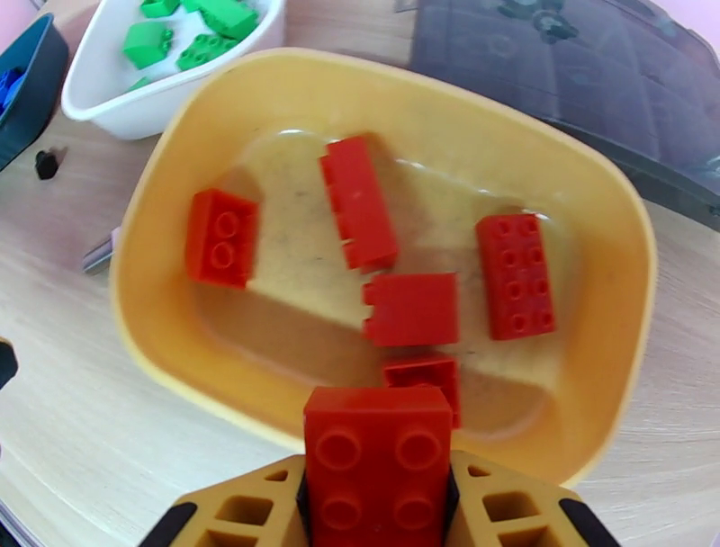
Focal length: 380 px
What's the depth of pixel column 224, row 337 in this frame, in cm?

19.7 centimeters from the camera.

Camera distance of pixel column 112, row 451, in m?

Approximately 0.190 meters.

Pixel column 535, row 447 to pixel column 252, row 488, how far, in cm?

Straight line: 15.2 centimeters.

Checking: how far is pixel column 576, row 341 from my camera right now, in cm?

Roughly 18.8 centimeters.

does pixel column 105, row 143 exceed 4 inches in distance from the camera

Yes

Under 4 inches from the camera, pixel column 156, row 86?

No

